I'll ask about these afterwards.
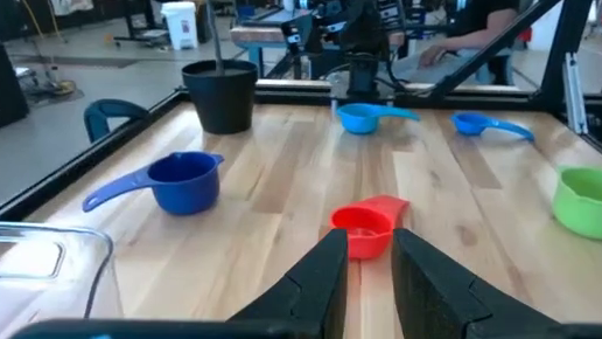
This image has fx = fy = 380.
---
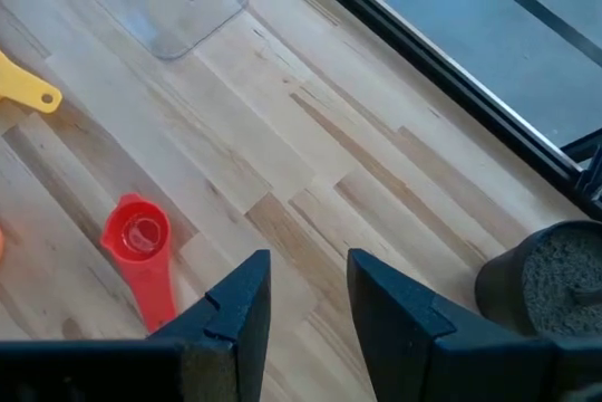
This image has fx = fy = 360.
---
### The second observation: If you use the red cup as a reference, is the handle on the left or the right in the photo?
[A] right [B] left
[B]

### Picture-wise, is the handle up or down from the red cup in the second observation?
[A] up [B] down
[A]

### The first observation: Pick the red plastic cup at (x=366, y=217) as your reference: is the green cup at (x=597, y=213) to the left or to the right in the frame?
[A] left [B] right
[B]

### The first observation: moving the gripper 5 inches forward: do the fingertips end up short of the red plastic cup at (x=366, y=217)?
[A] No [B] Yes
[B]

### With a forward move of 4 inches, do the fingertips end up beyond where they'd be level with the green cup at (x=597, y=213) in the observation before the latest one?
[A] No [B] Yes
[A]

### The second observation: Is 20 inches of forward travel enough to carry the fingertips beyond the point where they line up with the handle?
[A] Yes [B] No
[A]

